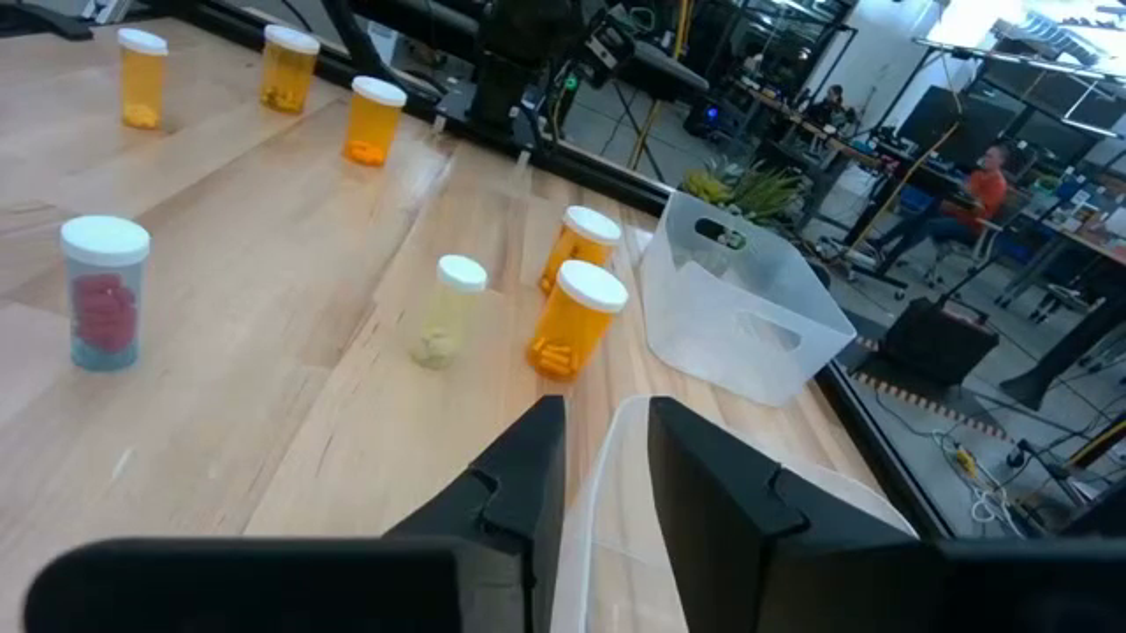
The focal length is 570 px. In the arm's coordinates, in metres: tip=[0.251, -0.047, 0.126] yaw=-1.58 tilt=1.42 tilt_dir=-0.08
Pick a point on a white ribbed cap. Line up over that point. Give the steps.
White ribbed cap: at (463, 275)
Where the gripper would land: below the picture
Offset right in the picture ≈ -0.031 m
Offset up in the picture ≈ 0.189 m
Picture right, in the arm's axes = (cos(yaw), sin(yaw)) = (cos(-1.58), sin(-1.58)) = (-0.009, -1.000)
Picture up, in the arm's axes = (-sin(yaw), cos(yaw)) = (1.000, -0.009)
Move = offset right × picture right + offset up × picture up = -0.031 × (-0.009, -1.000) + 0.189 × (1.000, -0.009) = (0.189, 0.029) m
New position = tip + move = (0.251, -0.047) + (0.189, 0.029) = (0.440, -0.018) m
Distance to move = √(0.189² + 0.029²) = 0.191 m
Lined up before the move (within 0.02 m)? 0.191 ≥ 0.02, so no
